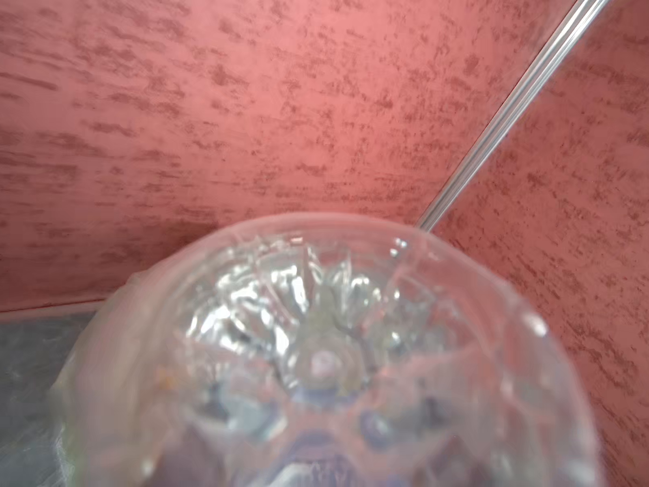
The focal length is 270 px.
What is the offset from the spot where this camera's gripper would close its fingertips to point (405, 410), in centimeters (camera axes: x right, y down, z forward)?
(5.1, 4.3, 7.2)

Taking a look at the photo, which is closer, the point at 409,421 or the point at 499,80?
the point at 409,421

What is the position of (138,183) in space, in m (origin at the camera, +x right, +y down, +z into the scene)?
(-0.283, -0.085, 0.408)

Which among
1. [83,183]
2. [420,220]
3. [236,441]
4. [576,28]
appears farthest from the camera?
[420,220]

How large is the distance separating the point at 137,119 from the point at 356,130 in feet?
1.13

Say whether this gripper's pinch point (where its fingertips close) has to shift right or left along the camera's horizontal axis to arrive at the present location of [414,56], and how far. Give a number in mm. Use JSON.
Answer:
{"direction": "right", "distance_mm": 151}

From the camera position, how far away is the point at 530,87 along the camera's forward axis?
61.2 centimetres

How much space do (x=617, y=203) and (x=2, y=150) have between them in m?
0.96

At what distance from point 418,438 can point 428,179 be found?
66.0 centimetres

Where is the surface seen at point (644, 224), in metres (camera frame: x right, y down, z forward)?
(0.570, -0.033, 0.500)

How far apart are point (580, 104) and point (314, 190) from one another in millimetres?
564

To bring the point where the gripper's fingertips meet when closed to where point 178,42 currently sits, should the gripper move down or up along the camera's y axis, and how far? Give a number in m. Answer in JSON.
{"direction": "up", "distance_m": 0.270}

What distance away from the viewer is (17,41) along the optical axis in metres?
0.26

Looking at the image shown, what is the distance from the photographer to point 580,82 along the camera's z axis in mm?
563

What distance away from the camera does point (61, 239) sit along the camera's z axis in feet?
1.38

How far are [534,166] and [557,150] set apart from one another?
1.88 inches

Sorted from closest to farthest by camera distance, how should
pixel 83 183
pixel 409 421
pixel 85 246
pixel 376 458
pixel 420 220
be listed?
pixel 409 421, pixel 376 458, pixel 83 183, pixel 85 246, pixel 420 220

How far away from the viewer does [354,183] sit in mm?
603

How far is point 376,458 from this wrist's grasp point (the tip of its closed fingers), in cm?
17.5

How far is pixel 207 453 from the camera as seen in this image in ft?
0.42

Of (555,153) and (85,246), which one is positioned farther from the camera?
(555,153)

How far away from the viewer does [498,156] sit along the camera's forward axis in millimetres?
695

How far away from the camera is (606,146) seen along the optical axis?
53.7cm

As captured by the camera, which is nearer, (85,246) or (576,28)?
(85,246)

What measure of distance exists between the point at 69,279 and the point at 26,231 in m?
0.12

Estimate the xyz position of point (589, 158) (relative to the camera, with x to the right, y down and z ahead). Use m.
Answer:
(0.528, -0.158, 0.556)

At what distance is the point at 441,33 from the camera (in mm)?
449
